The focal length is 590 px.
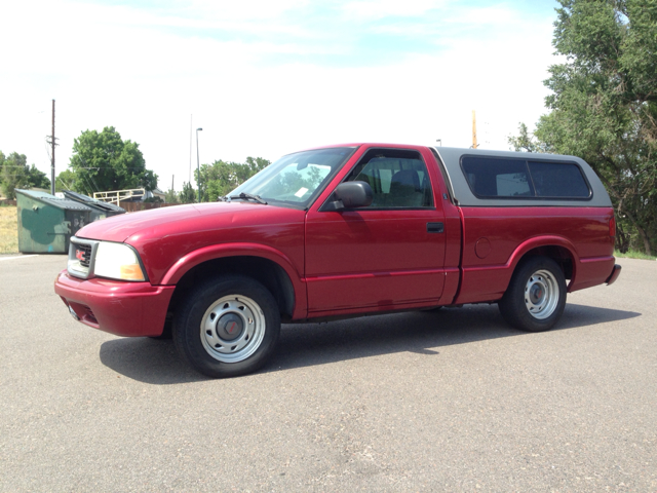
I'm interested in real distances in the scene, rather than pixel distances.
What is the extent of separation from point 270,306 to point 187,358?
0.73 meters

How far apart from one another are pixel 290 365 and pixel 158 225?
1.56 metres

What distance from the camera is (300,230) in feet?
15.1

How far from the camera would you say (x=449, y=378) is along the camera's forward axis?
4445mm

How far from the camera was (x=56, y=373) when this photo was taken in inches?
179

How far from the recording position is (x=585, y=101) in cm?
2253

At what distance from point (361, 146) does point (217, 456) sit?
9.80ft

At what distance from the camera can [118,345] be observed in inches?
212

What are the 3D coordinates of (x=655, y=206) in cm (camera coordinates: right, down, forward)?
(1459, -176, 2612)

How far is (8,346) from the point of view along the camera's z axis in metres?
5.38

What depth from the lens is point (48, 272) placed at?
1129 cm

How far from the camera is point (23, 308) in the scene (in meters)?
7.30

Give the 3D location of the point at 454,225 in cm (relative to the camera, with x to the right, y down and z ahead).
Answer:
(115, -19, 537)

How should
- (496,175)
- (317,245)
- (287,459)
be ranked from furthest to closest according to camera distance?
(496,175) > (317,245) > (287,459)

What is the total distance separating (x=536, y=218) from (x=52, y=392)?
462cm

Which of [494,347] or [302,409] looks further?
[494,347]

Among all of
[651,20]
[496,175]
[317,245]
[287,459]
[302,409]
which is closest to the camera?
[287,459]

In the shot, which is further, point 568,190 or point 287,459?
point 568,190

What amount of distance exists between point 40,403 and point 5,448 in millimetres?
731

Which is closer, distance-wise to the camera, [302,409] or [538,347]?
[302,409]

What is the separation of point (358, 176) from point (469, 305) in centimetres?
349

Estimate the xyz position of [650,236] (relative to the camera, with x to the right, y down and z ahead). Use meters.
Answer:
(15.37, -0.47, 27.95)

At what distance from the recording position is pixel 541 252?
623 cm
